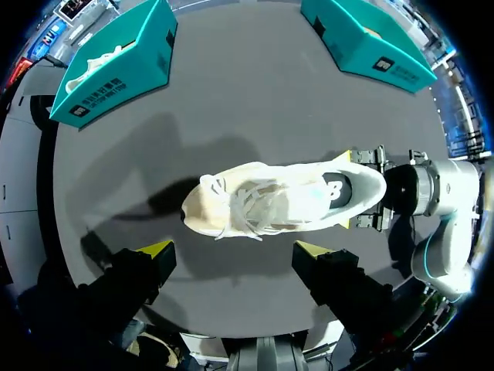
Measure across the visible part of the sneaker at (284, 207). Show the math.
Real span ≈ 8.1 cm
Edges: (277, 165), (289, 232)
Span in the image = √((289 − 277)² + (232 − 165)²) = 68 px
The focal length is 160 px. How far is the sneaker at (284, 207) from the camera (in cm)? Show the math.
Distance = focal length × real span ÷ span in the image = 160 × 8.1 ÷ 68 = 19.1 cm
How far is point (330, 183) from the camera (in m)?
0.225
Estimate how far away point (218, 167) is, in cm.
27.6
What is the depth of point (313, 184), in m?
0.173
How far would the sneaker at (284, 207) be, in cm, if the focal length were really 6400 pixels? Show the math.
Distance = focal length × real span ÷ span in the image = 6400 × 8.1 ÷ 68 = 762.4 cm
